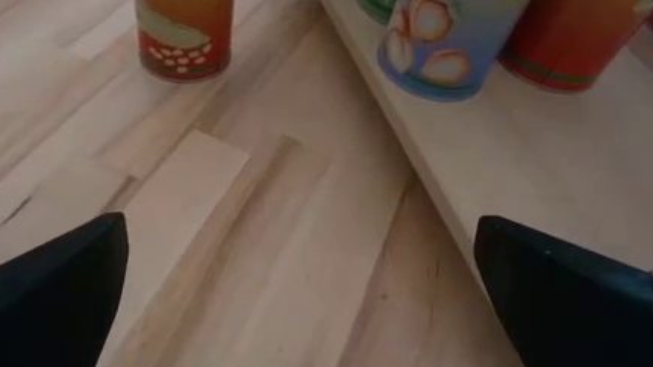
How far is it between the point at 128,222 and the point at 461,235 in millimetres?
173

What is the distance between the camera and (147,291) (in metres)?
0.238

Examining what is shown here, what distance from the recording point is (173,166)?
287 millimetres

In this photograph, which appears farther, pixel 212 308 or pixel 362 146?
pixel 362 146

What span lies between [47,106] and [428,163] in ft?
0.776

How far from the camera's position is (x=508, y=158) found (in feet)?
0.919

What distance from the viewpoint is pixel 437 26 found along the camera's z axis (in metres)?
0.264

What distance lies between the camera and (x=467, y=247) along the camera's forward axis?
246mm

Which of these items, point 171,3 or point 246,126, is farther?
point 246,126

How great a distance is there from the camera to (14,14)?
0.340m

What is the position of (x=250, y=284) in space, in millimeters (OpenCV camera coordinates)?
(-40, 52, 253)

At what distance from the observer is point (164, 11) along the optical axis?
0.288 m

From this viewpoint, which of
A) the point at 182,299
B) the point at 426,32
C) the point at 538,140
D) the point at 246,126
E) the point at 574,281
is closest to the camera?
the point at 574,281

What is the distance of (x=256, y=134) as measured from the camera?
1.038ft

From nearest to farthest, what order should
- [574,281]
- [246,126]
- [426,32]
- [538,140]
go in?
[574,281] < [426,32] < [538,140] < [246,126]

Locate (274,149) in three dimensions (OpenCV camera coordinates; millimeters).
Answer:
(-34, -22, 311)

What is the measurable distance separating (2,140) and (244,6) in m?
0.218

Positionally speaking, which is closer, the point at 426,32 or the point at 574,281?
the point at 574,281

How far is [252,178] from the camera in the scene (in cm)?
29.4

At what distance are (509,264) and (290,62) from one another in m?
0.292

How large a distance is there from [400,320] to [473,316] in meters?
0.040

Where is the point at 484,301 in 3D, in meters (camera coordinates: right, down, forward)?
(0.083, 0.062, 0.278)

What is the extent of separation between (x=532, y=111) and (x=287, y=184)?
154 mm
